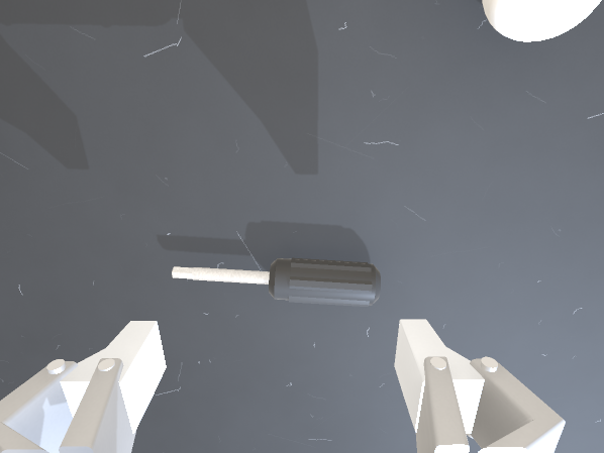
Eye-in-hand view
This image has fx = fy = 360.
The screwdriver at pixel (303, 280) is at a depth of 0.169 m.
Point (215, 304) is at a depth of 0.200 m.
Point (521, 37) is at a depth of 0.127 m.
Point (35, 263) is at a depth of 0.193 m.
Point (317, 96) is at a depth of 0.158 m.
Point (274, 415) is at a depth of 0.230 m.
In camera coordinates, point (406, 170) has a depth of 0.169 m.
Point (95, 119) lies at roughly 0.164 m from the camera.
